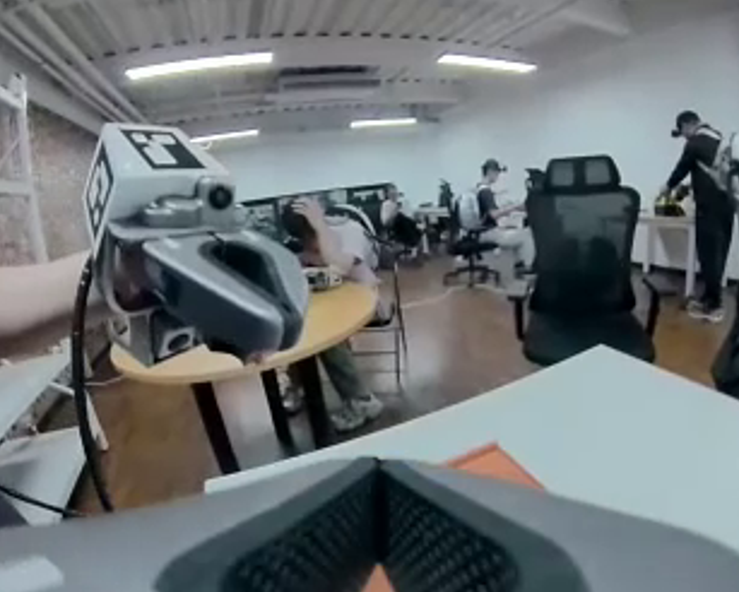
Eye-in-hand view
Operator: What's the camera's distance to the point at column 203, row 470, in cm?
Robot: 162.7 cm
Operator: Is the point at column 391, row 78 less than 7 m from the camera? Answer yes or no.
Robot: yes
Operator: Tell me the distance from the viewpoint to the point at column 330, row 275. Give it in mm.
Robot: 1566 mm
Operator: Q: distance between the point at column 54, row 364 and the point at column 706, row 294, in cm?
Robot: 420.6 cm
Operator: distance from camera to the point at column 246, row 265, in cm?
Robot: 22.8 cm
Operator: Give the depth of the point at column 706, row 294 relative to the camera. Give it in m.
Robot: 2.132 m
